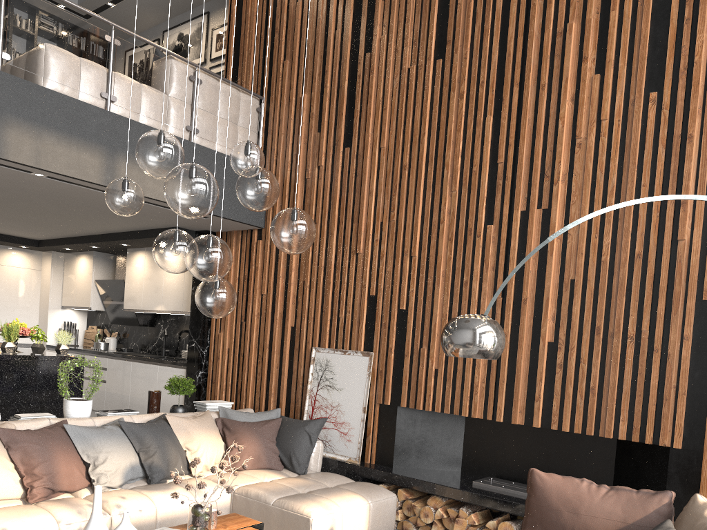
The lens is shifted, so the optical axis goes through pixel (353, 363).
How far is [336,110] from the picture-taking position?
5741 mm

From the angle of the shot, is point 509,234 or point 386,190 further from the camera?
point 386,190

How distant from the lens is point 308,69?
596cm

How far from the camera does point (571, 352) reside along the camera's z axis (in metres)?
4.30

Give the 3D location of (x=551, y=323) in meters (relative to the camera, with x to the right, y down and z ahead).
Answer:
(1.45, -0.29, 4.41)

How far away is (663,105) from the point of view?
3.97 m

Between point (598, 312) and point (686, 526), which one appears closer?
point (686, 526)

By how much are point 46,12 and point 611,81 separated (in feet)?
13.6

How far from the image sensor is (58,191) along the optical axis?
17.3 feet

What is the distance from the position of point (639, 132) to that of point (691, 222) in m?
0.72

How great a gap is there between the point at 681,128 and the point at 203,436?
13.4 feet

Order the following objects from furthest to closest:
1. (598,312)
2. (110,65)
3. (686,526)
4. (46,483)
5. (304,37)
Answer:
(304,37) > (110,65) > (598,312) > (46,483) > (686,526)

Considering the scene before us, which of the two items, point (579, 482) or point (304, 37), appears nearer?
point (579, 482)

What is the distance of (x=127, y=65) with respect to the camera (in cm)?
507

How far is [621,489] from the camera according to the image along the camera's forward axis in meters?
3.23

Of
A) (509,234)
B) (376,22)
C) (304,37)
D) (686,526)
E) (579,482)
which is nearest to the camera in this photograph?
(686,526)

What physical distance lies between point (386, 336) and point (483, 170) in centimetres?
158

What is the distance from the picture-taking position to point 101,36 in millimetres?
4879

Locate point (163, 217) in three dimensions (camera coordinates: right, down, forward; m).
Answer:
(-1.92, -1.48, 6.11)

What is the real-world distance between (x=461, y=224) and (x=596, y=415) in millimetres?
1824

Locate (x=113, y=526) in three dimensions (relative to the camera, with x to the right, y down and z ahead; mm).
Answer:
(-1510, 1030, 3803)

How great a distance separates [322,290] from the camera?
580 cm

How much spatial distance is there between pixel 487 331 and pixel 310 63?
14.0 ft
